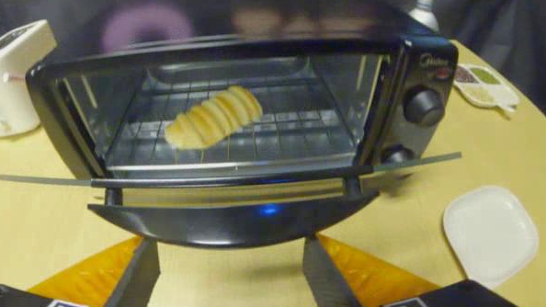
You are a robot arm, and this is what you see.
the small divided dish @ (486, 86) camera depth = 468 mm
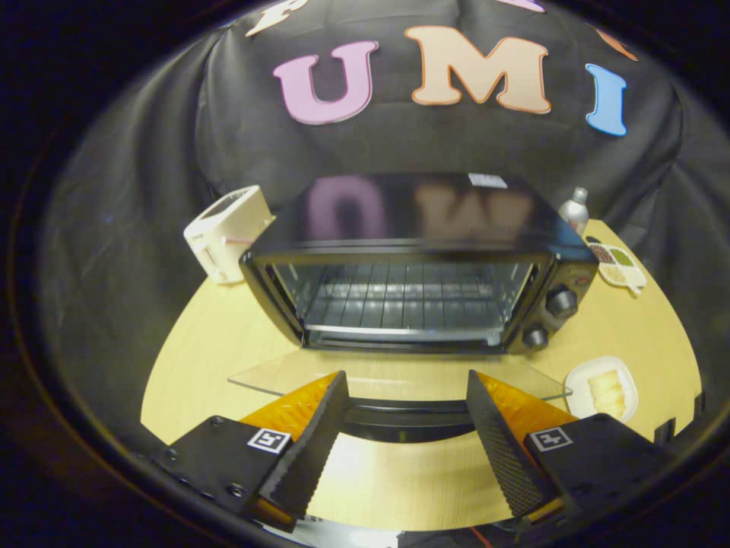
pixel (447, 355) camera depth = 308 mm
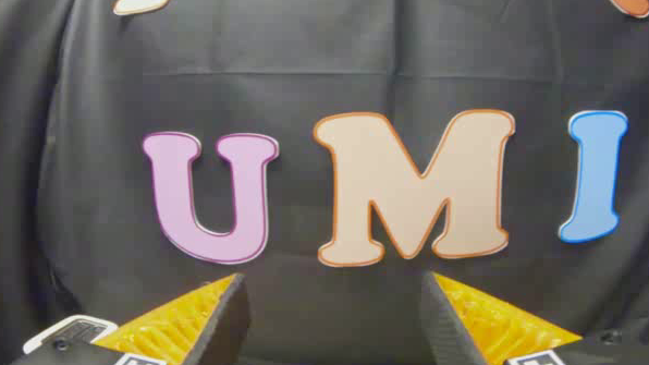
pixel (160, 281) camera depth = 695 mm
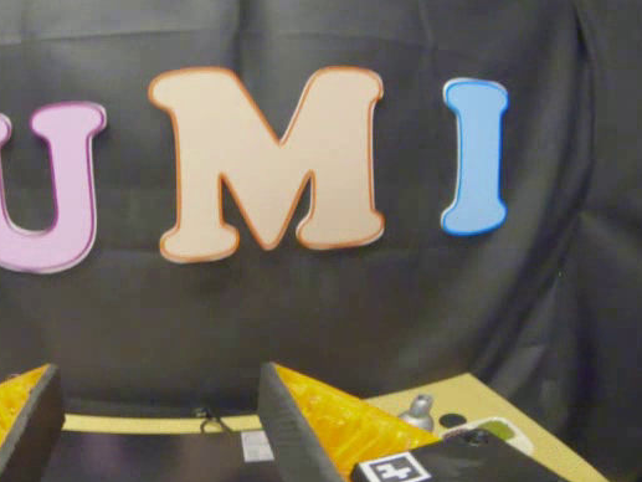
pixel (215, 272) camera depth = 596 mm
